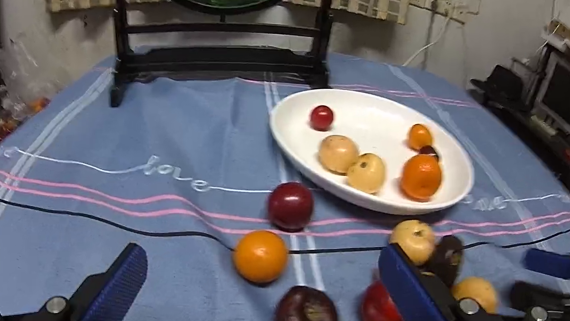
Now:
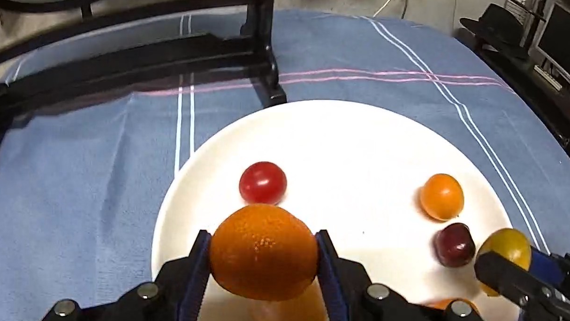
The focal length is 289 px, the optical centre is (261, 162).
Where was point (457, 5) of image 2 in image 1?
[468, 67]
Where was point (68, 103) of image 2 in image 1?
[185, 76]
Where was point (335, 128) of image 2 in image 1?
[360, 104]
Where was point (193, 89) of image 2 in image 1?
[273, 83]
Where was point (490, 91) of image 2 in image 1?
[468, 110]
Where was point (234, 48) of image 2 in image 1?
[302, 61]
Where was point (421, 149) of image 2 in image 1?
[409, 120]
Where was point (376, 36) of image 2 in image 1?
[391, 74]
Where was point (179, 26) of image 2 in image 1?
hidden
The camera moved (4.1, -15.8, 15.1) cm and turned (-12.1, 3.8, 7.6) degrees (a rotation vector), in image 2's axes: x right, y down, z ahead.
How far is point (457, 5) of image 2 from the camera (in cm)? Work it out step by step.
Same point in image 1: (468, 67)
Lens distortion: too large to triangulate
Estimated depth ≈ 88.4 cm
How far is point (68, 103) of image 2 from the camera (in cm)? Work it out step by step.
Same point in image 1: (185, 76)
Lens distortion: too large to triangulate
Estimated depth ≈ 28.5 cm
